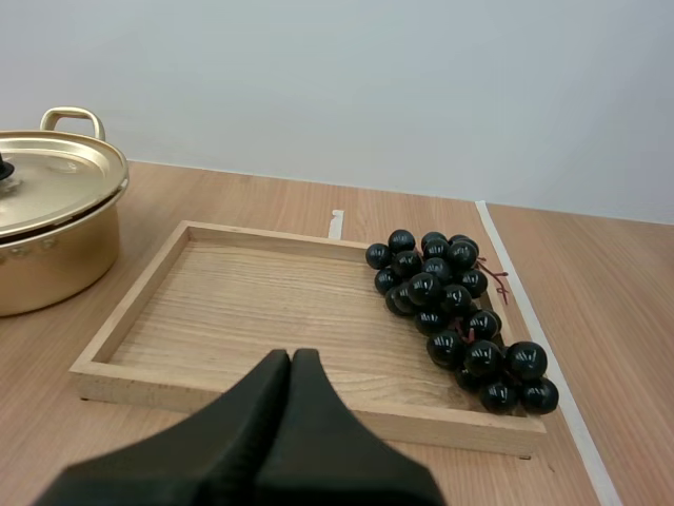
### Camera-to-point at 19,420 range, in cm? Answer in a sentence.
Along the camera's viewing axis, the point at 19,420 is 22.1 cm out.

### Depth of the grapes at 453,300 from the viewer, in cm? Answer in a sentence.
Looking through the camera, the grapes at 453,300 are about 25.8 cm away.

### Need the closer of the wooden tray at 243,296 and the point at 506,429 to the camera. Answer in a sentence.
For the wooden tray at 243,296 versus the point at 506,429, closer to the camera is the point at 506,429.

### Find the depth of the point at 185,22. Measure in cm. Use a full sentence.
The distance between the camera and the point at 185,22 comes out to 38.8 cm.

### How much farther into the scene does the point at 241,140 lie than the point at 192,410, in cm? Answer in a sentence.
The point at 241,140 is more remote from the camera than the point at 192,410 by 22.5 cm.

